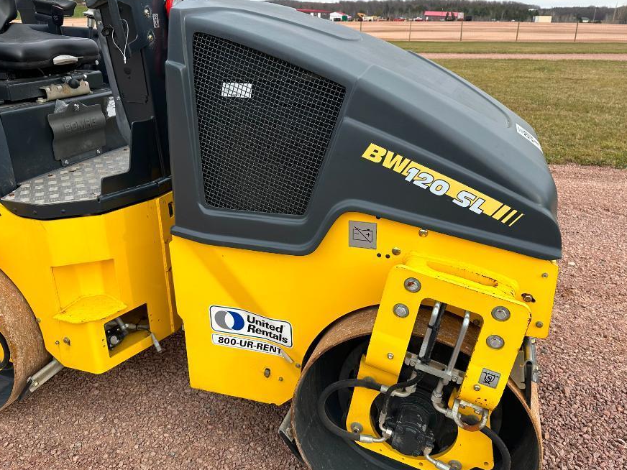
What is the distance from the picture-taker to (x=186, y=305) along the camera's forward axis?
2.39m

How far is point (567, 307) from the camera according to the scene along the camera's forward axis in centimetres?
383

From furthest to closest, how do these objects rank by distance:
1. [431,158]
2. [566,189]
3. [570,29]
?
1. [570,29]
2. [566,189]
3. [431,158]

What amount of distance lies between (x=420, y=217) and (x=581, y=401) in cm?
178

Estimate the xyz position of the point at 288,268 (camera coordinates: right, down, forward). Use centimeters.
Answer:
(-10, 13, 216)

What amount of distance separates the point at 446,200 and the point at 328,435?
3.88 ft

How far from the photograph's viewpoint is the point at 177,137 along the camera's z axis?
6.86ft

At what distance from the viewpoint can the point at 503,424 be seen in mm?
2300

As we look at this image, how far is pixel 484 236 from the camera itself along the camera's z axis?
190 centimetres

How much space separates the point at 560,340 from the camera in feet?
11.5

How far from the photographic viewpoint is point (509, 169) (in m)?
1.88

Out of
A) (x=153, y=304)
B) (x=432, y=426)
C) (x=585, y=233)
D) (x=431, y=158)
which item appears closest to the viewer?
(x=431, y=158)

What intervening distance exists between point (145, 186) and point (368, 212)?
1094 millimetres

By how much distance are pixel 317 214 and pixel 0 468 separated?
1.88 metres

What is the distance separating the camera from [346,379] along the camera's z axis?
7.08 ft

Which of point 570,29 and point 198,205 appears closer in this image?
point 198,205

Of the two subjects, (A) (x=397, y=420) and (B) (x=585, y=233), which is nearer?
(A) (x=397, y=420)

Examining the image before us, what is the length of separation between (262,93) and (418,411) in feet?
4.44

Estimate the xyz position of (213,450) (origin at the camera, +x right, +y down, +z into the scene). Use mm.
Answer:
(-468, 1013, 2633)

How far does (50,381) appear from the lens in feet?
10.0

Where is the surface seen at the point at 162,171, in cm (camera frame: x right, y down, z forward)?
(-70, -30, 257)

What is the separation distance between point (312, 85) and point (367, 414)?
4.23ft
